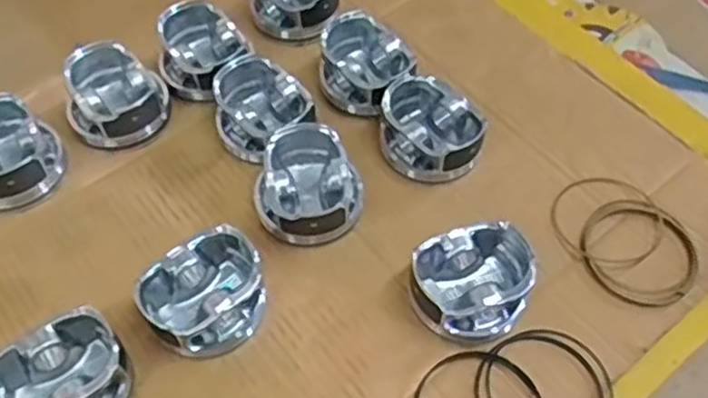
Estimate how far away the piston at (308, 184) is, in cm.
57.5
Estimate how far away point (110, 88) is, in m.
0.600
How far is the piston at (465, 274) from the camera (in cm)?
53.0
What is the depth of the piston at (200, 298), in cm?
51.7
